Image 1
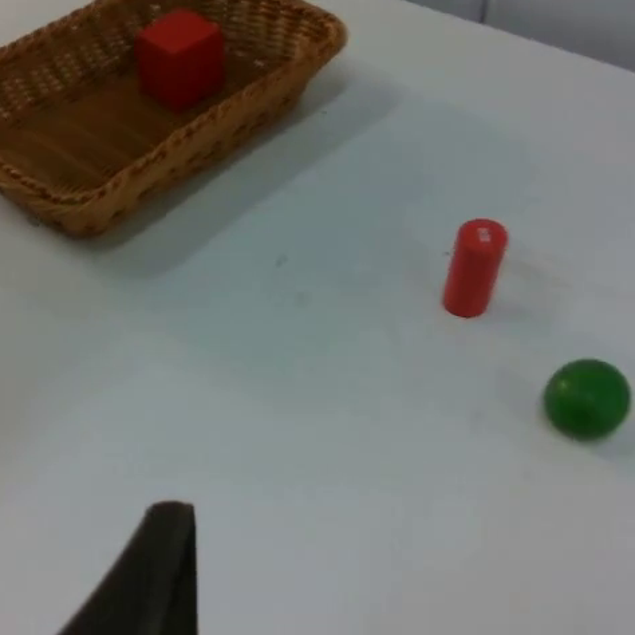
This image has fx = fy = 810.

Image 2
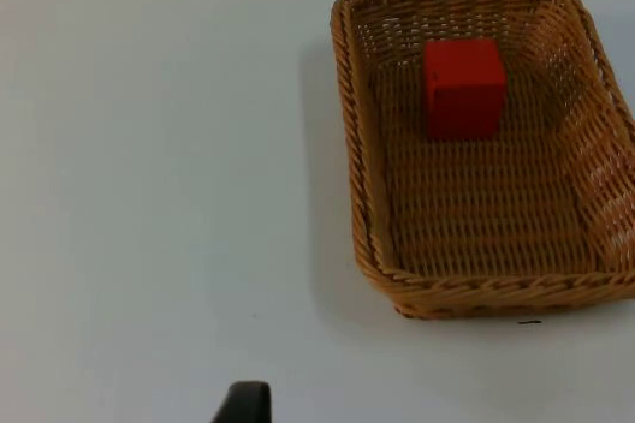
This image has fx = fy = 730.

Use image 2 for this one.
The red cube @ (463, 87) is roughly 2.1 in across.
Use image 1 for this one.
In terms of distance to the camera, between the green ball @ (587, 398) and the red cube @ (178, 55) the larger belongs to the red cube.
